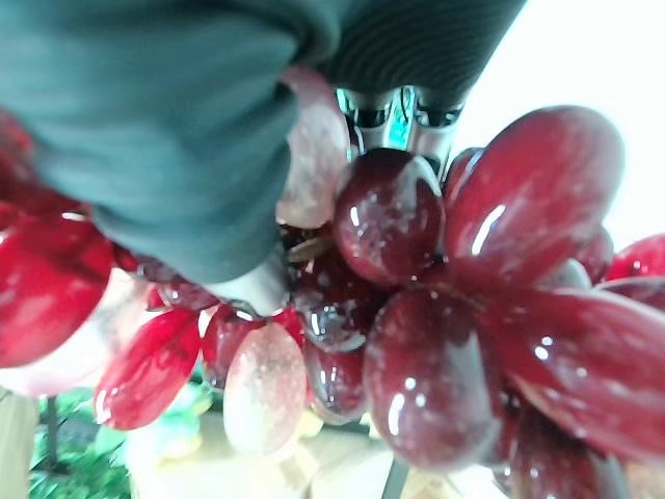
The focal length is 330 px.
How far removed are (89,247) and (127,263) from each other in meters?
0.01

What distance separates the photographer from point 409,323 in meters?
0.07

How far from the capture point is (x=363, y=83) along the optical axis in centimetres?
7.9

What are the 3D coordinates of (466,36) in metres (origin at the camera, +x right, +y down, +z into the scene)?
(0.029, -0.044, 0.063)

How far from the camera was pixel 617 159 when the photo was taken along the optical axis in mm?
59

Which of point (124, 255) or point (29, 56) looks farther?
point (124, 255)

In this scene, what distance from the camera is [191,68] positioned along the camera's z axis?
0.04 m

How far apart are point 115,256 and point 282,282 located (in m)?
0.05

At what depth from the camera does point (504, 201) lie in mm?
62

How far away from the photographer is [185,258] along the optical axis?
0.06 meters

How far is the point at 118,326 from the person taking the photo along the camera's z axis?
101mm

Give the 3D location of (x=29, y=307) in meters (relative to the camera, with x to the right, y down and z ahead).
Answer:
(-0.066, 0.010, 0.075)

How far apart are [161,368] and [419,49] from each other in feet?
0.38

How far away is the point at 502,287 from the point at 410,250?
21mm

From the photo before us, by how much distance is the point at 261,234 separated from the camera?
66 millimetres

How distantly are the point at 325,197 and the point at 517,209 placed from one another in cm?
4.5

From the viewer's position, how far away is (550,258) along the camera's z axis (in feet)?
0.21

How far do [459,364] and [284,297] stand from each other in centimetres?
4.5

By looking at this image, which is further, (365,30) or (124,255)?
(124,255)

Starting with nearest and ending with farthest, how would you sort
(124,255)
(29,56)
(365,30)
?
(29,56) < (365,30) < (124,255)

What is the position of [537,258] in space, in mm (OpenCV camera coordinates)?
(44, -1, 65)

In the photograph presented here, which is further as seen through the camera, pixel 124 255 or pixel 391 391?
pixel 124 255

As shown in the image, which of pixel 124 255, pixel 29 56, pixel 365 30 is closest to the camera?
pixel 29 56
